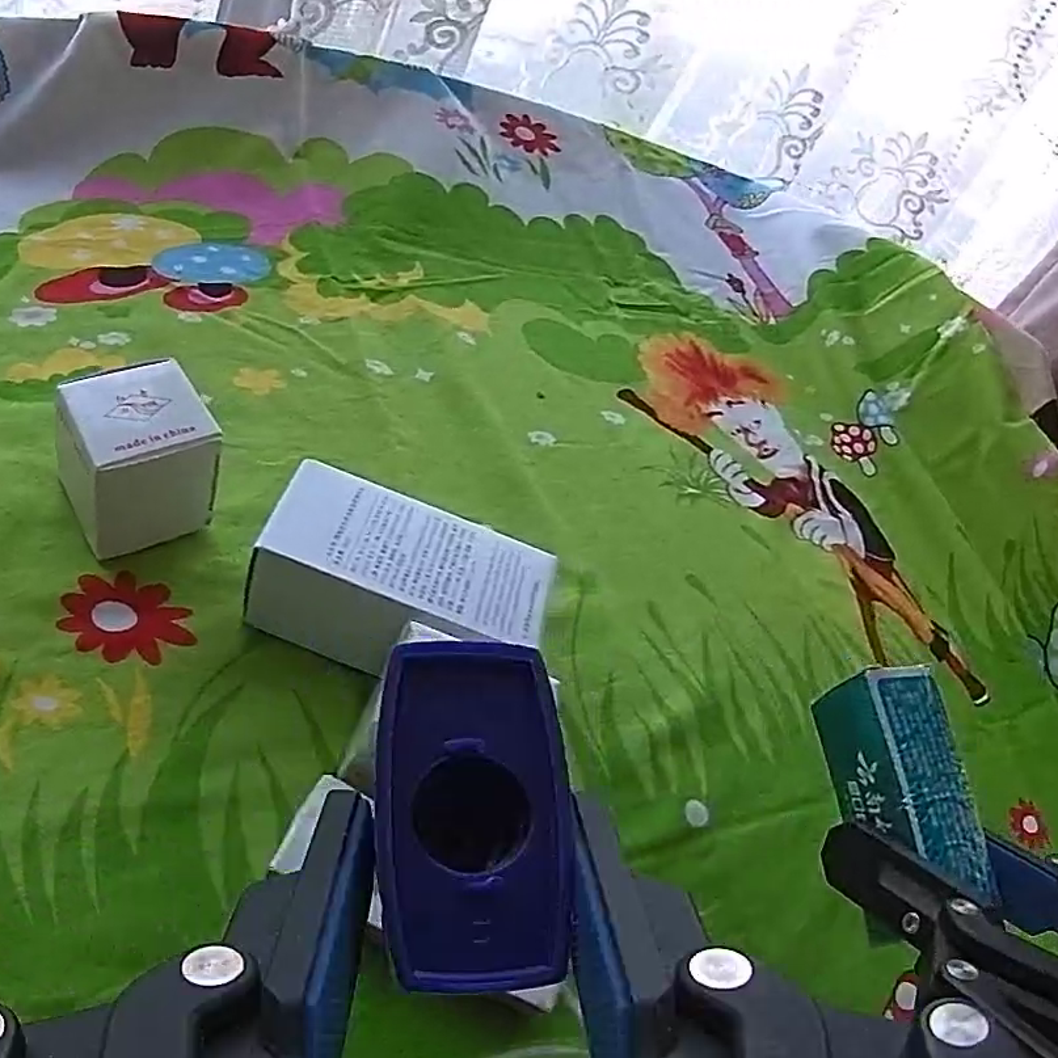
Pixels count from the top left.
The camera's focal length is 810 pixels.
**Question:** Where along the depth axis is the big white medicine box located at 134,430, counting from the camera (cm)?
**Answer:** 21.3 centimetres

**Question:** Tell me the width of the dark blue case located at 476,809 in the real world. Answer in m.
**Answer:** 0.026 metres

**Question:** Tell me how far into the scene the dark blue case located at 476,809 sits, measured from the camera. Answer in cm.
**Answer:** 11.1 centimetres

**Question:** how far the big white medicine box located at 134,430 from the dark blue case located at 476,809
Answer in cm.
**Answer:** 15.9 centimetres

